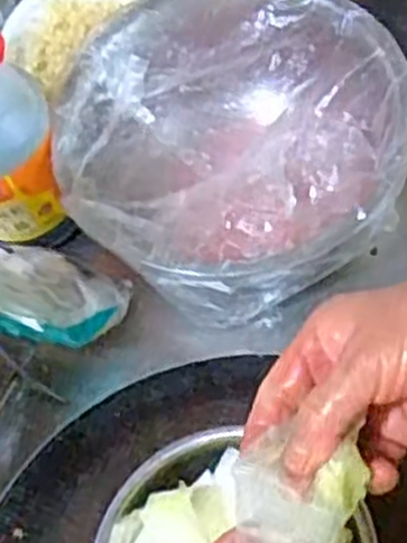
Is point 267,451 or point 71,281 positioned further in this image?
point 71,281

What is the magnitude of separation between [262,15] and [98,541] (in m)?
0.369

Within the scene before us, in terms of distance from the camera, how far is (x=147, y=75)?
63.8 cm

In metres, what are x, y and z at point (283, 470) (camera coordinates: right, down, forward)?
(0.035, 0.087, 0.390)

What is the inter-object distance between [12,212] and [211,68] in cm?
17.1

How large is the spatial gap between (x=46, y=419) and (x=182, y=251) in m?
0.159

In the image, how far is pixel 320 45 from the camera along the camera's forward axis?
61.8 centimetres

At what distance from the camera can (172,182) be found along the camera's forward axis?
0.616 meters

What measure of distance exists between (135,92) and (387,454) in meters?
0.333

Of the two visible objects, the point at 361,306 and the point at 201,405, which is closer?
the point at 361,306

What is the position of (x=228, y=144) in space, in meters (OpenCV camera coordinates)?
(0.018, -0.090, 0.626)

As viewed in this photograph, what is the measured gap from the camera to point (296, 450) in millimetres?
389

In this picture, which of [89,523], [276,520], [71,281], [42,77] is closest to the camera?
[276,520]

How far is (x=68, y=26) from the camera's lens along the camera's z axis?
2.454 feet

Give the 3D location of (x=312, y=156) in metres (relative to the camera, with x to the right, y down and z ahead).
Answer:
(0.071, -0.075, 0.576)

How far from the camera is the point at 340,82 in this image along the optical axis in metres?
0.608

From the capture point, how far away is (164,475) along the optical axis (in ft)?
1.667

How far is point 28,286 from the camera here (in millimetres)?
581

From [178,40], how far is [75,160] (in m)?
0.123

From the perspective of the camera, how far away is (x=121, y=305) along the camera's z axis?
0.616 meters

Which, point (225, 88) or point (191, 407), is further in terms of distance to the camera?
point (225, 88)

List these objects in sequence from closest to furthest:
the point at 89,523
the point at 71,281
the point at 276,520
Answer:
the point at 276,520 → the point at 89,523 → the point at 71,281
